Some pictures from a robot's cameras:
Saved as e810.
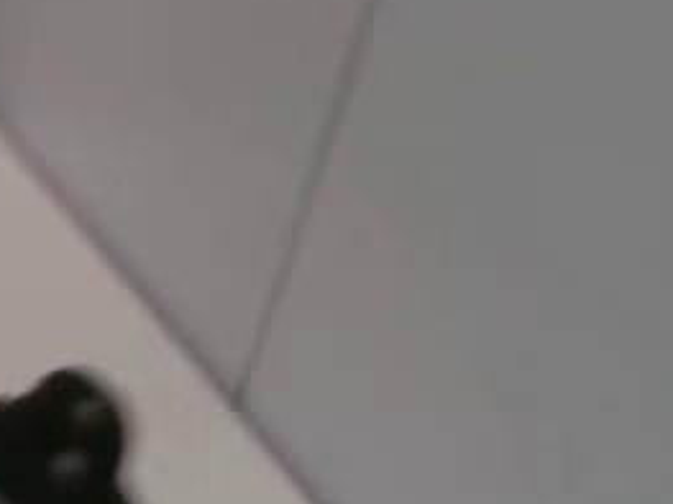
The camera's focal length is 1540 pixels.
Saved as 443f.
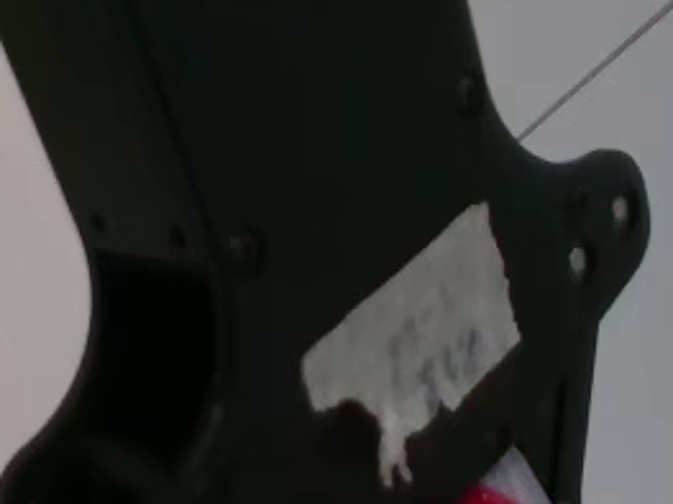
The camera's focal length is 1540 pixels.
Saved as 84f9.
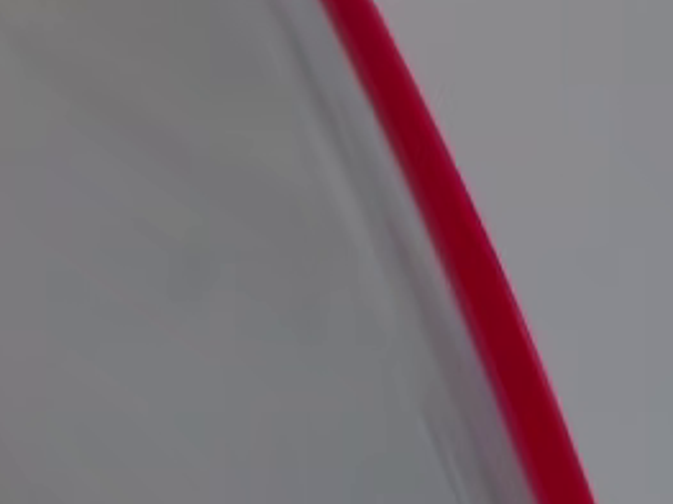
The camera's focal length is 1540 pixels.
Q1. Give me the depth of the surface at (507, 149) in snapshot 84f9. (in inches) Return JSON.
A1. {"value_in": 14.2}

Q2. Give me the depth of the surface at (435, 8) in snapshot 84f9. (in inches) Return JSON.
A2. {"value_in": 14.5}

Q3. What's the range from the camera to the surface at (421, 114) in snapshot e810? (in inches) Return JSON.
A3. {"value_in": 21.4}

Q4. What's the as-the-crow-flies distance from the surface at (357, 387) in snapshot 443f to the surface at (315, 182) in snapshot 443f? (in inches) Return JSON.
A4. {"value_in": 0.8}

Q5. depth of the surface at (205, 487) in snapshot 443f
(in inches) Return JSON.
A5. {"value_in": 5.5}

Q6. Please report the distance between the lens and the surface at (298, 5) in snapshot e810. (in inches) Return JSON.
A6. {"value_in": 23.6}

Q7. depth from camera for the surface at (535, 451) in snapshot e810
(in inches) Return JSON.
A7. {"value_in": 19.7}

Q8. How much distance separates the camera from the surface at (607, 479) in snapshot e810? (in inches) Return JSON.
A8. {"value_in": 18.7}

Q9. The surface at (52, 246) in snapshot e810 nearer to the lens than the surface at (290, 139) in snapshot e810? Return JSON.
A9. {"value": false}

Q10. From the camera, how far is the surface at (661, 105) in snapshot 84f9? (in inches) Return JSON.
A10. {"value_in": 13.6}

